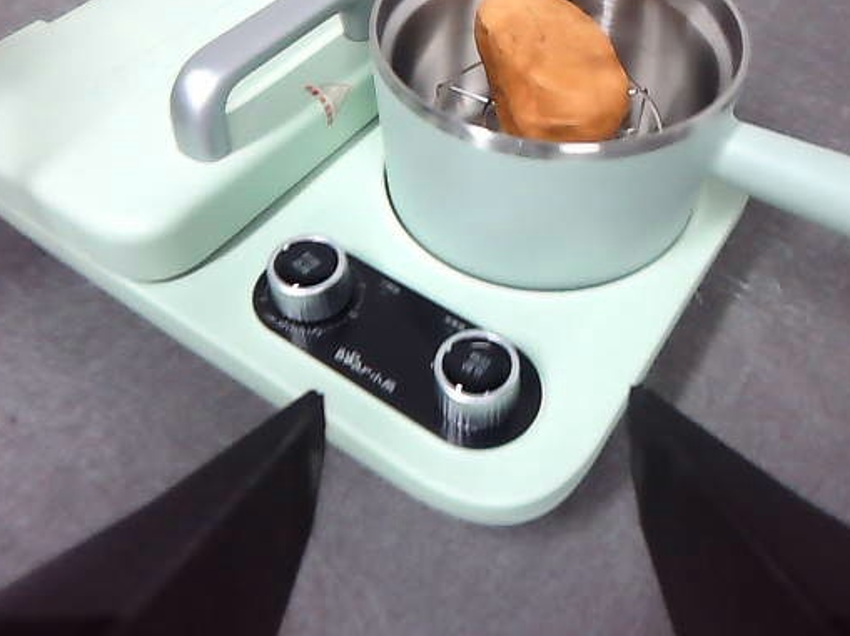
**Question:** Which side of the fingers is the orange-brown potato on, and how far over? Use m. Roughly is fine.
**Answer:** right by 0.03

**Question:** Along the viewing direction, how far away is the orange-brown potato? Use m. Roughly is fine. Leave out the unit.
**Answer:** 0.31

